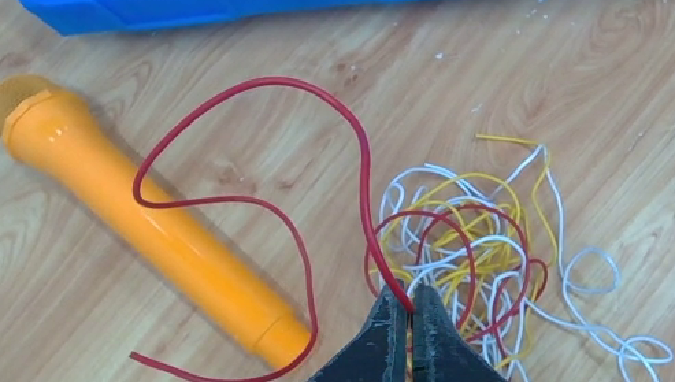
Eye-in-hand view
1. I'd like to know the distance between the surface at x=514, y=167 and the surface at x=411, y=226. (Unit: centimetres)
roughly 6.5 centimetres
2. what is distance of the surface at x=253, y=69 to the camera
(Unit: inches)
It's 14.7 inches away.
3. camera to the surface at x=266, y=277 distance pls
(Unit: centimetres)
Roughly 33.4 centimetres from the viewpoint.
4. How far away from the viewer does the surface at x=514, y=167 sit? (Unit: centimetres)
31.6 centimetres, roughly.
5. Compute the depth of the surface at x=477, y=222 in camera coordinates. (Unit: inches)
Estimated at 12.1 inches.
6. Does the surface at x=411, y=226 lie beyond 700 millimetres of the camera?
no
